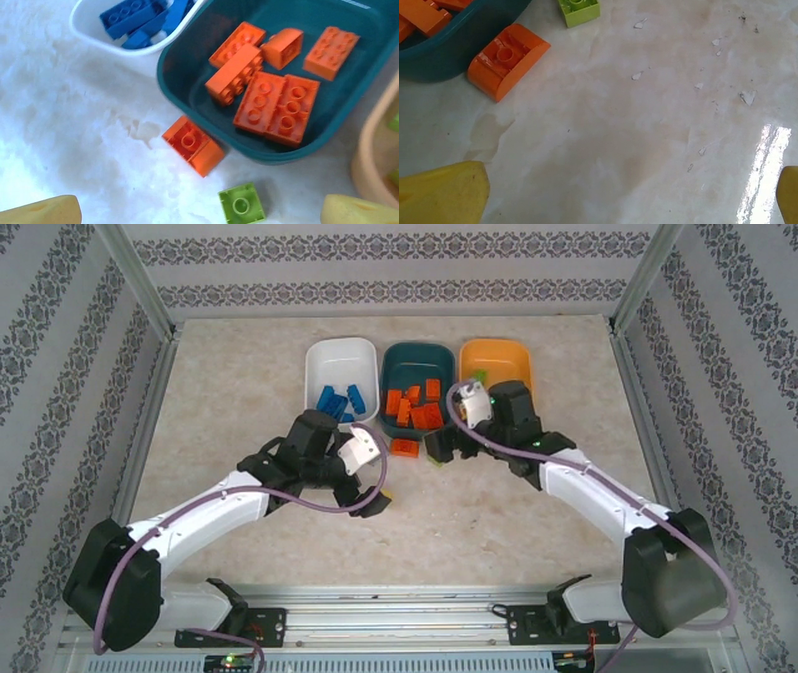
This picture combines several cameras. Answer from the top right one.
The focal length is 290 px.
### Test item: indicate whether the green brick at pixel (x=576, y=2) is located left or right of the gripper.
Looks like left.

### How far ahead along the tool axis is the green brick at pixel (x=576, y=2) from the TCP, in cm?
Around 20 cm forward.

